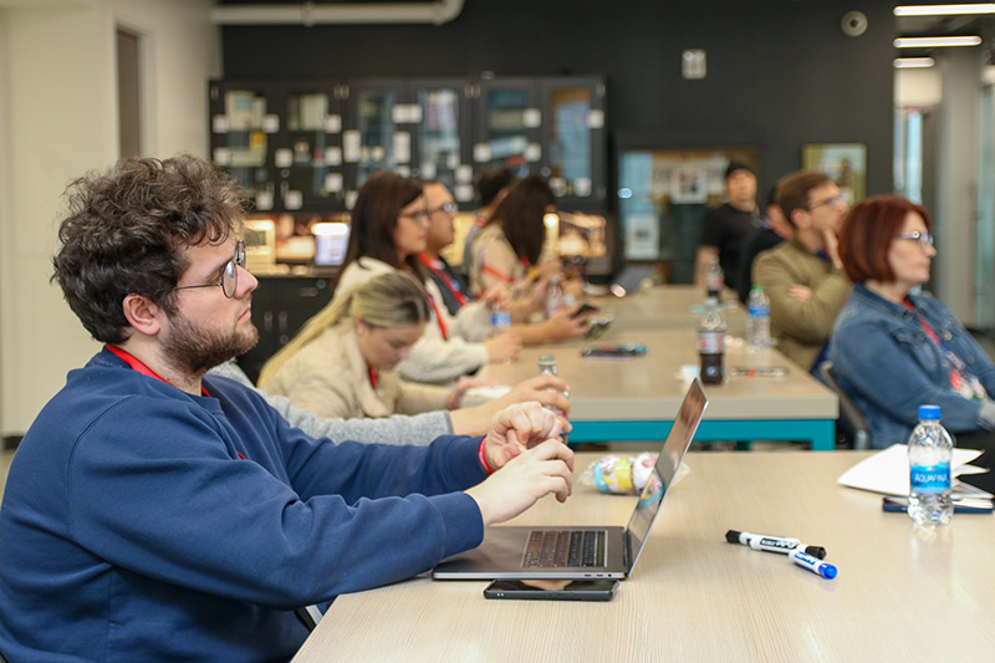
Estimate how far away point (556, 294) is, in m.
5.533
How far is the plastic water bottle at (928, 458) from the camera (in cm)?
189.6
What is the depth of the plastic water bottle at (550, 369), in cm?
253.5
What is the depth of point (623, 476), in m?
2.135
